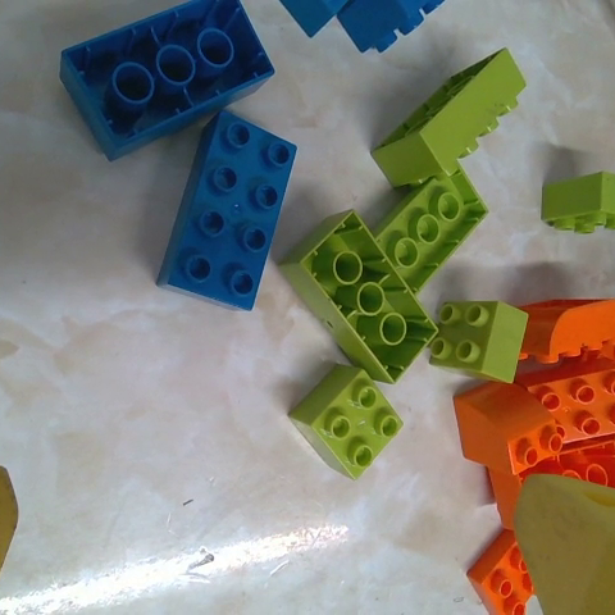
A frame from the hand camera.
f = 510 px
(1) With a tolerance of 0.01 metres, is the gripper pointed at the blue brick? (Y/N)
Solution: N
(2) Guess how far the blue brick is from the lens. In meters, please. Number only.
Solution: 0.175
